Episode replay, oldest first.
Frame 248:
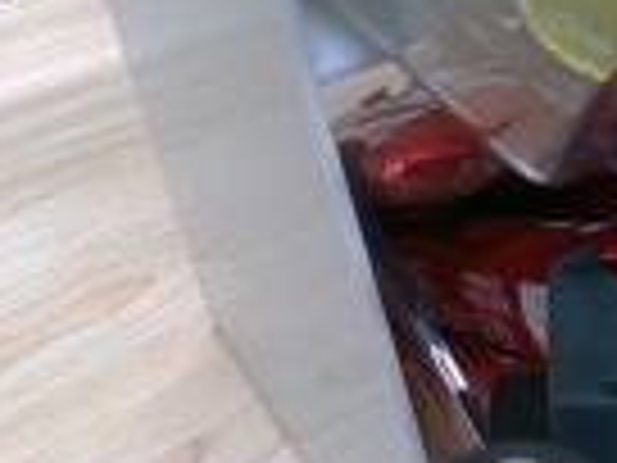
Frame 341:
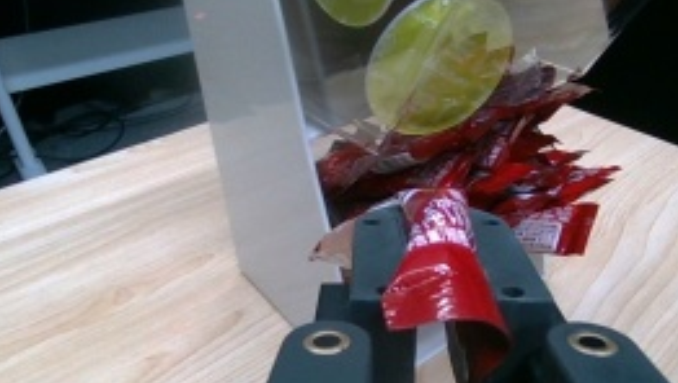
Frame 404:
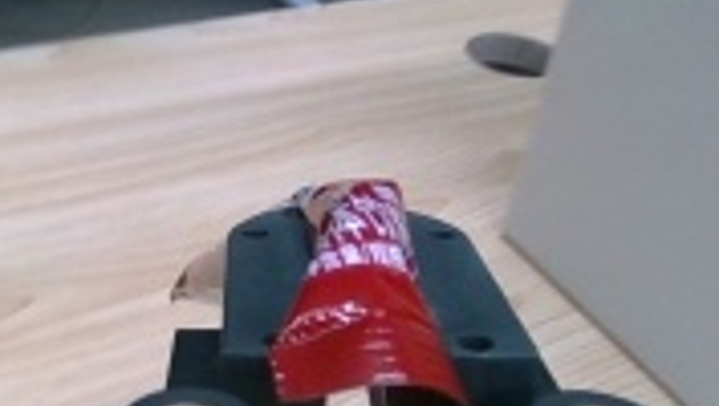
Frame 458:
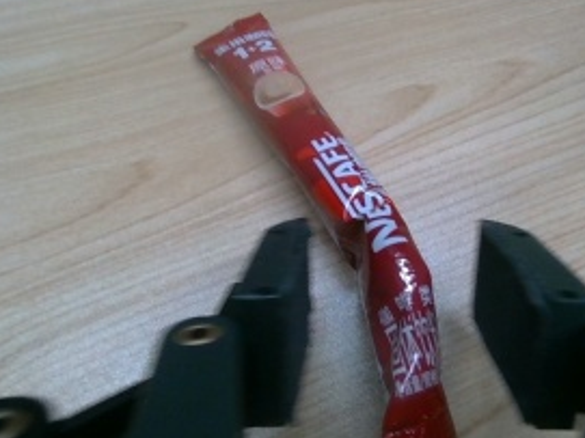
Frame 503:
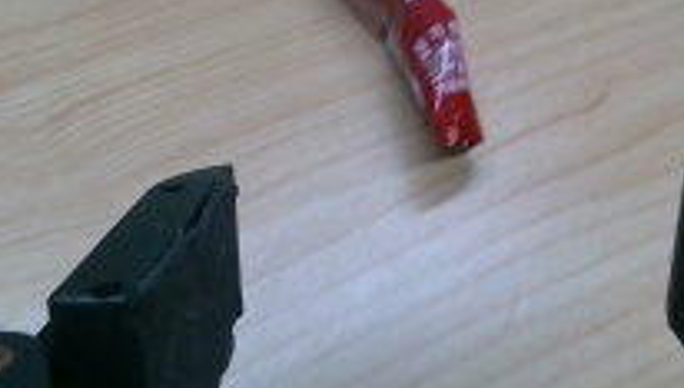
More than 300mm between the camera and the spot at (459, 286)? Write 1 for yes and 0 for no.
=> 0
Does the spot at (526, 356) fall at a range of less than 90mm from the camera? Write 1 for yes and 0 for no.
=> 0
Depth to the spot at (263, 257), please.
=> About 162mm.
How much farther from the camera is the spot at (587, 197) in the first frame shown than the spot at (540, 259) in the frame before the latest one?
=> 32mm.
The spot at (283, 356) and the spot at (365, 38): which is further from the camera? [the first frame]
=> The spot at (283, 356).
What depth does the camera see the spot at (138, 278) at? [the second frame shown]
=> About 348mm.
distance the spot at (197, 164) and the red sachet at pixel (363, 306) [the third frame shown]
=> About 275mm.
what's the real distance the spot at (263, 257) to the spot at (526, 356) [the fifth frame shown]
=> About 61mm.
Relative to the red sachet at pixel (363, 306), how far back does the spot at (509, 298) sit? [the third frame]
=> About 227mm.
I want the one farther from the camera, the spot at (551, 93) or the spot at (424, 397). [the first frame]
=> The spot at (424, 397).
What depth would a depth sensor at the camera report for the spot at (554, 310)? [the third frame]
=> About 309mm.
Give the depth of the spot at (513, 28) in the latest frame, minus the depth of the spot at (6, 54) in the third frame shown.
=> -191mm.
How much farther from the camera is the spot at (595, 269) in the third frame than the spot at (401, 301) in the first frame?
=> 169mm.
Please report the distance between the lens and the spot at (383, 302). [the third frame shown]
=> About 84mm.
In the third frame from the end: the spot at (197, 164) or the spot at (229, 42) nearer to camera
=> The spot at (197, 164).
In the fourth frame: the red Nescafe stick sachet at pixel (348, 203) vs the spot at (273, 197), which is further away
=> The spot at (273, 197).
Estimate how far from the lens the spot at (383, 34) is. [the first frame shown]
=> About 110mm.
